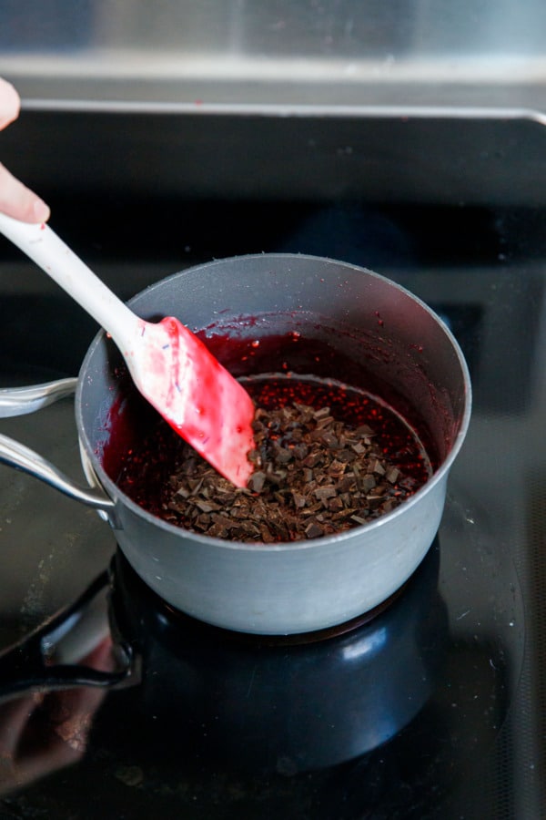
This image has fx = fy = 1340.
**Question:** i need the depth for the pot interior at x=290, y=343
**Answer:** about 626 mm

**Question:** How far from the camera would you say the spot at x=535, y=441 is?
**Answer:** about 597 mm

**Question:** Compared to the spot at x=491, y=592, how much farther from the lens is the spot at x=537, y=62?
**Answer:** about 188 mm

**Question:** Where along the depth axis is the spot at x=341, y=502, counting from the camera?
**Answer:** about 561 mm

